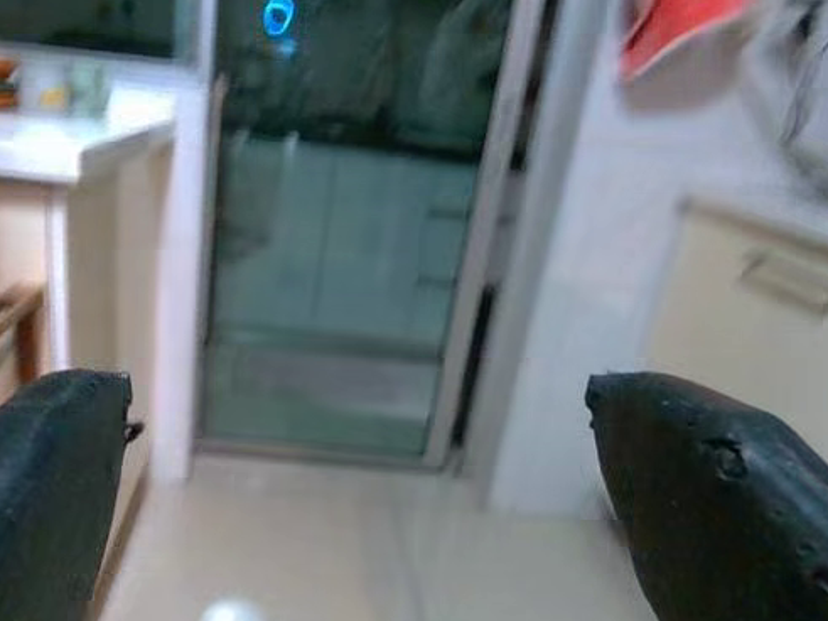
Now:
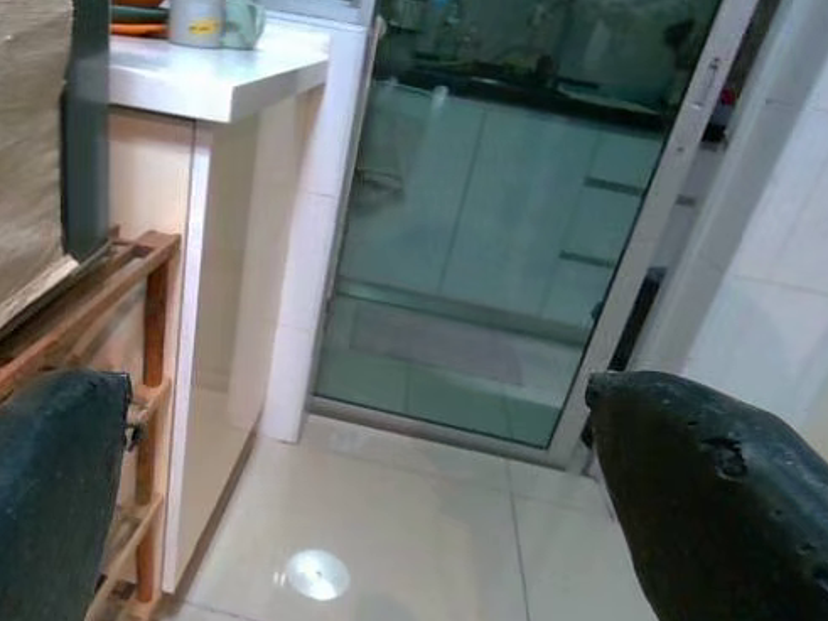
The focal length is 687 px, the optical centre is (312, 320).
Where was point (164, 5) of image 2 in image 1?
[11, 80]
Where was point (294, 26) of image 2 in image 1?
[141, 91]
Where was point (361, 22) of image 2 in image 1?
[202, 84]
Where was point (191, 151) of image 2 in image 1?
[47, 210]
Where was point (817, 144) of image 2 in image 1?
[593, 163]
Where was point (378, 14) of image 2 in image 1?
[219, 76]
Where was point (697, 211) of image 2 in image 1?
[513, 230]
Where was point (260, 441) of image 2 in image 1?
[151, 487]
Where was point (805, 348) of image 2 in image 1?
[614, 334]
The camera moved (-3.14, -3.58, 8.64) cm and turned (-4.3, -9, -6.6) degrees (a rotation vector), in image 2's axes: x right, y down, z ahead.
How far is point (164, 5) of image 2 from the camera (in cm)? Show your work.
Same point in image 1: (11, 80)
Lens distortion: small
With the camera's turn undone = (11, 80) rotated by (4.3, 9, 6.6) degrees = (156, 8)
Parallax in x = 156 − 164 = -8 px, too small to triangulate
Depth ≈ 95.4 cm
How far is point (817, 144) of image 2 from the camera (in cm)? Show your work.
Same point in image 1: (593, 163)
Lens distortion: small
With the camera's turn undone = (593, 163) rotated by (4.3, 9, 6.6) degrees = (758, 136)
Parallax in x = 758 − 817 = -59 px
Pixels from centre = 758 − 312 = 446 px
Depth = (focal length × move right − pixels from centre × move ahead) ÷ parallax = (687 × (-3.14) − 446 × 8.64) ÷ (-59) = (-2157.18 − 3853.44) ÷ (-59) = -6010.62 ÷ (-59) = 101.9 cm
